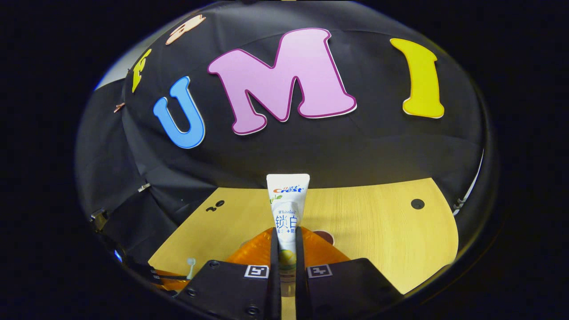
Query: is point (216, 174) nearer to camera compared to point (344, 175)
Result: Nope
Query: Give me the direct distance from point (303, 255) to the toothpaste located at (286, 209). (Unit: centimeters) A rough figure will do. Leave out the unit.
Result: 6
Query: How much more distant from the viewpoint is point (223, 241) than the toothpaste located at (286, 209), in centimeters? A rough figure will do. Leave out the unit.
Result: 28
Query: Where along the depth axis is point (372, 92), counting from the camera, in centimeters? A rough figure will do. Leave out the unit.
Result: 26
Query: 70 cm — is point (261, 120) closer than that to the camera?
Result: Yep
